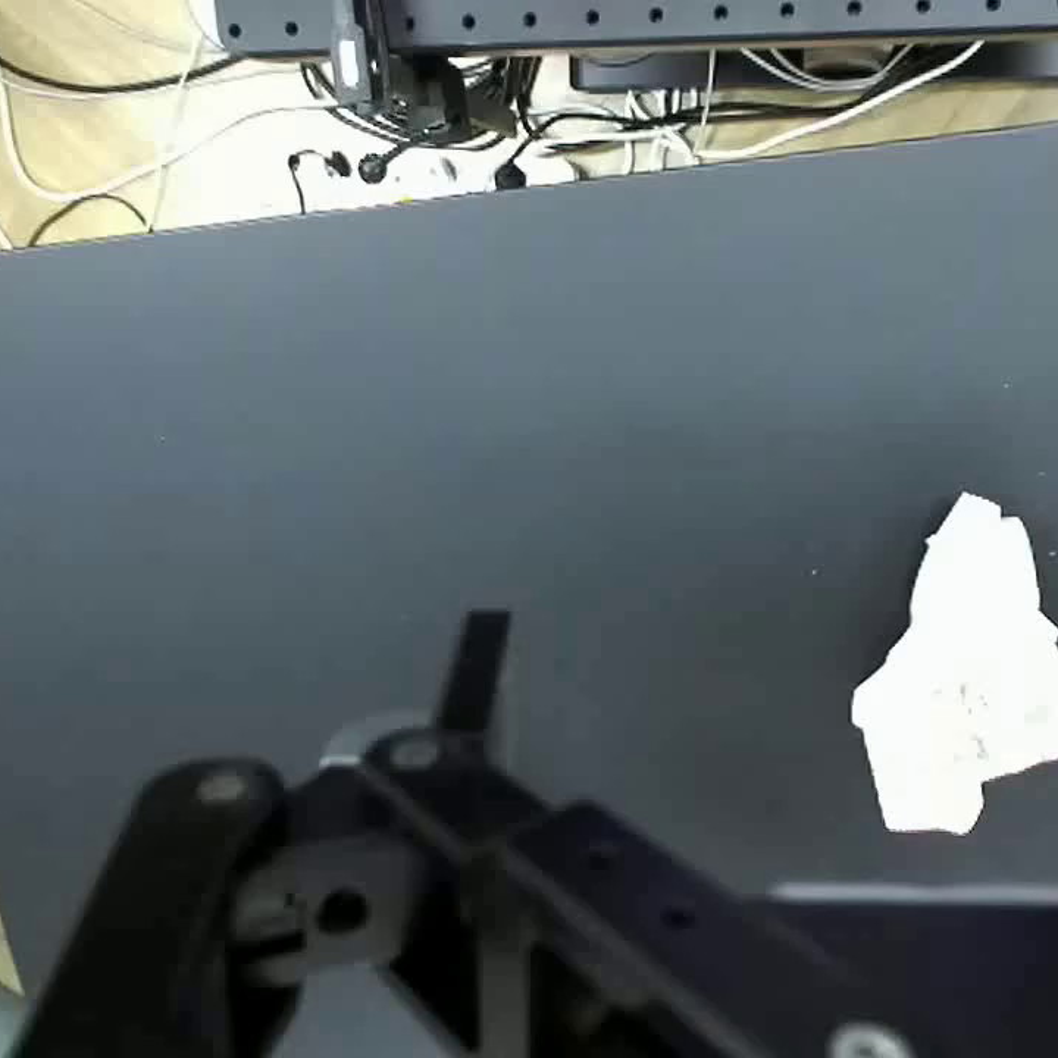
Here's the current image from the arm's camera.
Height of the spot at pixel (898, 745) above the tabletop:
1.5 centimeters.
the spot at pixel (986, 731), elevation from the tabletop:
4.1 centimeters.
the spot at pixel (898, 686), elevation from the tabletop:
2.7 centimeters.
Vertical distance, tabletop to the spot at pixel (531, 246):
0.0 centimeters.
